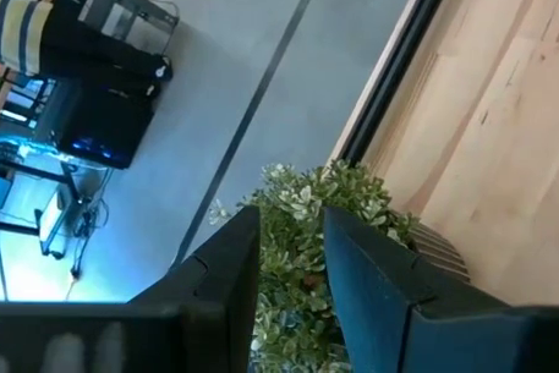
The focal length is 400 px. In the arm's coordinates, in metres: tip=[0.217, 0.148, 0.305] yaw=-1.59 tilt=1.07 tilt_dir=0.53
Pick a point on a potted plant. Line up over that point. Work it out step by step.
Potted plant: pixel (297, 334)
Going straight down, the gripper lands at: (551, 316)
Error right in the picture ≈ -0.086 m
Error up in the picture ≈ -0.019 m
Picture right, in the arm's axes = (cos(yaw), sin(yaw)) = (cos(-1.59), sin(-1.59)) = (-0.019, -1.000)
Picture up, in the arm's axes = (-sin(yaw), cos(yaw)) = (1.000, -0.019)
Move = error right × picture right + error up × picture up = -0.086 × (-0.019, -1.000) + (-0.019) × (1.000, -0.019) = (-0.017, 0.086) m
Target = tip + move = (0.217, 0.148) + (-0.017, 0.086) = (0.200, 0.234) m
Distance to move = √((-0.017)² + 0.086²) = 0.088 m
Lined up before the move (within 0.02 m)? 0.088 ≥ 0.02, so no
